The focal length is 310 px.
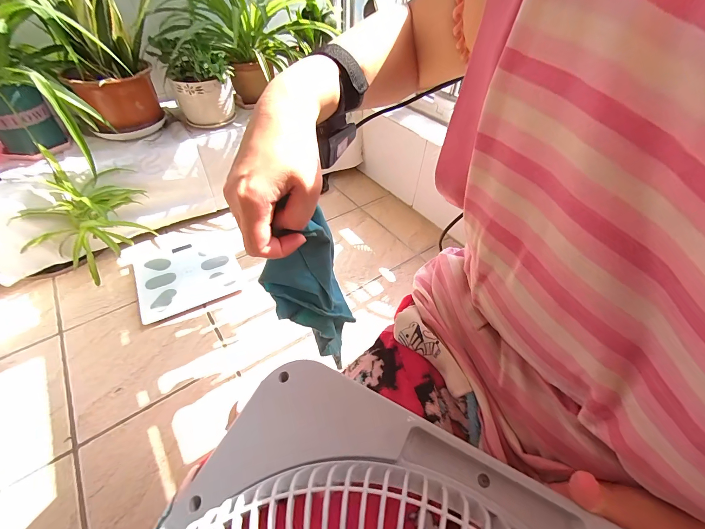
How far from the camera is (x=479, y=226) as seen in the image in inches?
9.84

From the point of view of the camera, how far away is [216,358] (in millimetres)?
712

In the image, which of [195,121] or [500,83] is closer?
[500,83]

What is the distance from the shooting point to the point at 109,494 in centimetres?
53.5

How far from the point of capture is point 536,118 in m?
0.19

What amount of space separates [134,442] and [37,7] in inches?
35.30

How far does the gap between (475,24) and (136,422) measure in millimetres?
820

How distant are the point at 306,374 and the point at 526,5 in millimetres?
308

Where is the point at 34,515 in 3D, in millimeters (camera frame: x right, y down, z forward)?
(-522, 412, 509)

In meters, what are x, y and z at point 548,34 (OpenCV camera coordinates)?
(0.116, -0.136, 0.183)

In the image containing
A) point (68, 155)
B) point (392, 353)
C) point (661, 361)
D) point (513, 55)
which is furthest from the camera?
point (68, 155)

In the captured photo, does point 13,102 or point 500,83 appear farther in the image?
point 13,102

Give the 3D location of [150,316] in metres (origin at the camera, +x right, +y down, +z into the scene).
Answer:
(-0.495, 0.128, 0.760)

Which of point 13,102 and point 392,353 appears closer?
point 392,353

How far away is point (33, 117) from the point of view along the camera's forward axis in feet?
2.49

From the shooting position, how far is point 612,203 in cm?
17.4

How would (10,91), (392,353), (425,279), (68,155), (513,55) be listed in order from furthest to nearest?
(68,155) → (10,91) → (425,279) → (392,353) → (513,55)

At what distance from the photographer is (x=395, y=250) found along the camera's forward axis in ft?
3.22

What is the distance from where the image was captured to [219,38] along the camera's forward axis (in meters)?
0.87

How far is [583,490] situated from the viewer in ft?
0.64

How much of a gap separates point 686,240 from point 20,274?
3.966 feet

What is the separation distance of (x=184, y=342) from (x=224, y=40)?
83.8 centimetres

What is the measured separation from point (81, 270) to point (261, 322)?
1.838ft
